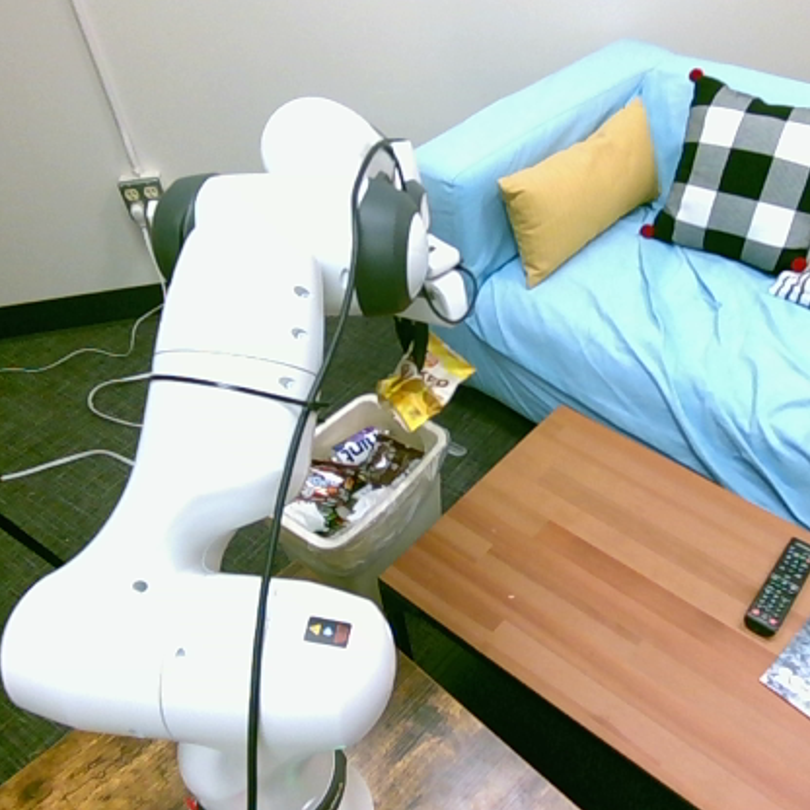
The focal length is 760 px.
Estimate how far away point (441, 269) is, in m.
1.061
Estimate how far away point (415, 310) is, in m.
1.128
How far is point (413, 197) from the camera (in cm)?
95.6
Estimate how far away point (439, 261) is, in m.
1.058
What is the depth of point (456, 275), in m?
1.087
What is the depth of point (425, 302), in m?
1.107
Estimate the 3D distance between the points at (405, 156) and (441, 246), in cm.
13.3
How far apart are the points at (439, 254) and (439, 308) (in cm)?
7.6
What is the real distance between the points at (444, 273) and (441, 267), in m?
0.019
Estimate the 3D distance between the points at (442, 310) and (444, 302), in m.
0.018
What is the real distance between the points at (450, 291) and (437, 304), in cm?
3.1
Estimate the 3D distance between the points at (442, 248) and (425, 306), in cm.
8.7
